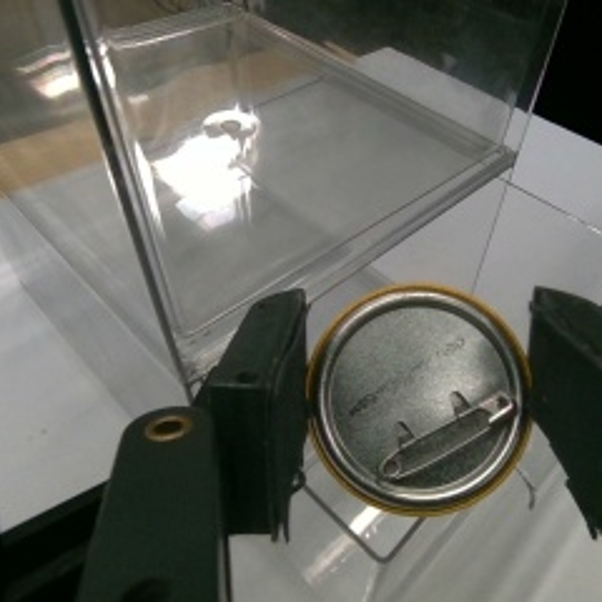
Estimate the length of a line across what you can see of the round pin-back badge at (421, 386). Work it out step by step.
Physical span ≈ 4.2 cm
Edge pixels: (421, 284), (421, 515)
Apparent span = 515 − 284 = 231 px
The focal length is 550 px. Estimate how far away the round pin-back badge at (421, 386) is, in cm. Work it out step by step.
Depth = focal length × physical span / apparent span = 550 × 4.2 / 231 = 10.0 cm
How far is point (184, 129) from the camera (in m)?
0.095
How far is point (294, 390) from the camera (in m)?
0.088
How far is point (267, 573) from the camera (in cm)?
21.0
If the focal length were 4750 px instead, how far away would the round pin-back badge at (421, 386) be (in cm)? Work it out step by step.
Depth = focal length × physical span / apparent span = 4750 × 4.2 / 231 = 86.4 cm
